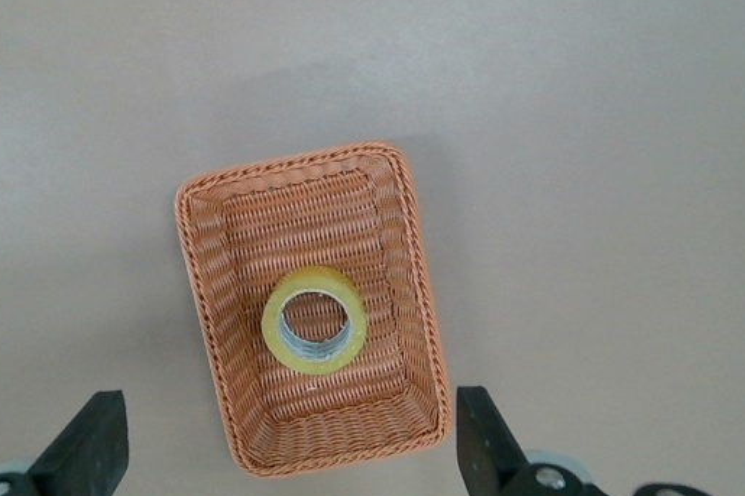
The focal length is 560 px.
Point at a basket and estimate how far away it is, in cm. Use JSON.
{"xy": [333, 207], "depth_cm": 62.3}
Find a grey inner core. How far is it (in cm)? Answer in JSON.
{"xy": [307, 350], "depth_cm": 62.3}
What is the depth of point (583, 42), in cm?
60.0
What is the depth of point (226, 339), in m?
0.603
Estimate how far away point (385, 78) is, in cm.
60.7
